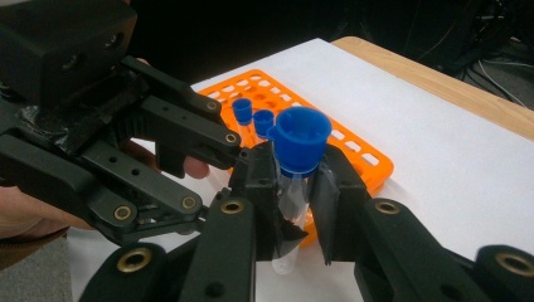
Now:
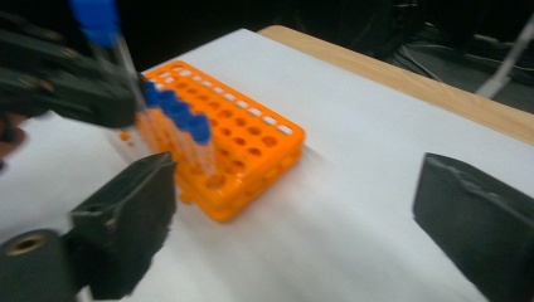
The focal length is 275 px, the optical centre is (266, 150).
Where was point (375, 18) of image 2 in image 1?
[453, 30]
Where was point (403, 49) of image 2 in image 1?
[479, 66]
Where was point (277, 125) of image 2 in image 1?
[362, 152]
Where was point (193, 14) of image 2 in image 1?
[260, 16]
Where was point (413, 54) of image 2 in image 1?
[491, 72]
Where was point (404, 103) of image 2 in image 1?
[503, 140]
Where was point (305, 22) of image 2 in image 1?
[372, 30]
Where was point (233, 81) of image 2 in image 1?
[307, 94]
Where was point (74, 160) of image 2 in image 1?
hidden
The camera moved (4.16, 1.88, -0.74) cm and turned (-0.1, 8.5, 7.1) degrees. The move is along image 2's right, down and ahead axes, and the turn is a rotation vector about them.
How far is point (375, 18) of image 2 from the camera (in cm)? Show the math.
Match in image 1: (453, 30)
Lens distortion: small
Corrected for the turn = (453, 30) rotated by (0.1, -8.5, -7.1) degrees = (384, 21)
Shift in x = 384 − 375 = 9 px, too small to triangulate
Depth ≈ 136.8 cm
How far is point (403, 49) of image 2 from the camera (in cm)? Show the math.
Match in image 1: (479, 66)
Lens distortion: small
Corrected for the turn = (479, 66) rotated by (0.1, -8.5, -7.1) degrees = (410, 52)
Shift in x = 410 − 403 = 7 px, too small to triangulate
Depth ≈ 173.2 cm
